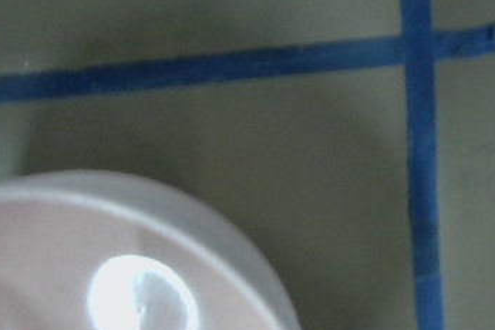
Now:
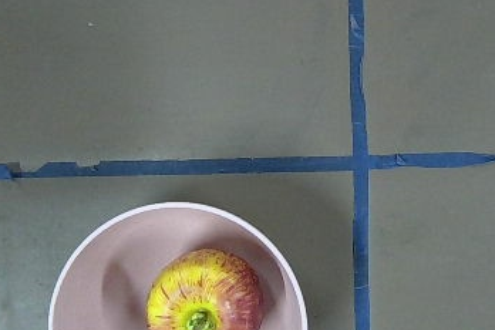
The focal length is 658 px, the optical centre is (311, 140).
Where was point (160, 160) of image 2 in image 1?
[32, 70]
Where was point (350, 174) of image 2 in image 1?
[399, 71]
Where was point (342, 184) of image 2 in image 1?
[383, 93]
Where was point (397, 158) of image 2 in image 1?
[493, 33]
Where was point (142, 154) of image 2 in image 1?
out of view
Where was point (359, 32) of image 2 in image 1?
out of view
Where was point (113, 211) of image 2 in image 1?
out of view
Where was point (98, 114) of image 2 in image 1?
out of view
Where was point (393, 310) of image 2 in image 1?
[489, 314]
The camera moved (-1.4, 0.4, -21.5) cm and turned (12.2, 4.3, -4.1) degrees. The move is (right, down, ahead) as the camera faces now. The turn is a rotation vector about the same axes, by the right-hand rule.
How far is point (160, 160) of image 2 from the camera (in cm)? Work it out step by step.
In image 1: (32, 70)
Lens distortion: small
Corrected for the turn = (32, 70) rotated by (-12.2, -4.3, 4.1) degrees = (-26, 188)
Shift in x = -26 − 160 = -186 px
Pixels from centre = -26 − 311 = -337 px
Depth = (focal length × move right − pixels from centre × move ahead) ÷ shift = (658 × (-1.4) − (-337) × (-21.5)) ÷ (-186) = (-921.2 − 7245.5) ÷ (-186) = -8166.7 ÷ (-186) = 43.9 cm
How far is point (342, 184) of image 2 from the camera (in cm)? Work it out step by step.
In image 1: (383, 93)
Lens distortion: small
Corrected for the turn = (383, 93) rotated by (-12.2, -4.3, 4.1) degrees = (332, 237)
Shift in y = 237 − 184 = 53 px
Pixels from centre = 237 − 140 = 97 px
Depth = (focal length × move down − pixels from centre × move ahead) ÷ shift = (658 × 0.4 − 97 × (-21.5)) ÷ 53 = (263.2 − (-2085.5)) ÷ 53 = 2348.7 ÷ 53 = 44.3 cm
